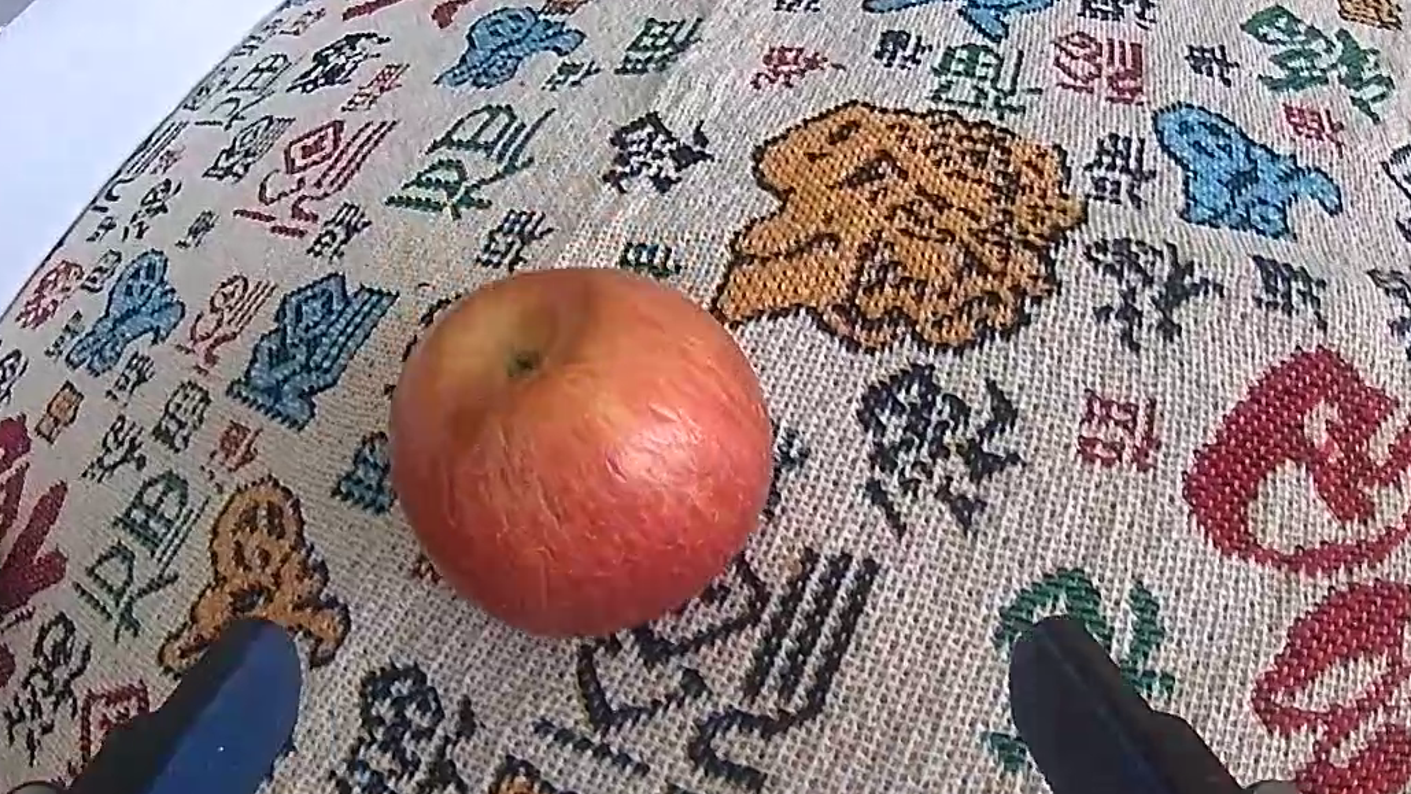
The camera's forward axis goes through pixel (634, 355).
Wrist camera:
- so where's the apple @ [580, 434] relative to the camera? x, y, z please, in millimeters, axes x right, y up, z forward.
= [-10, -8, 122]
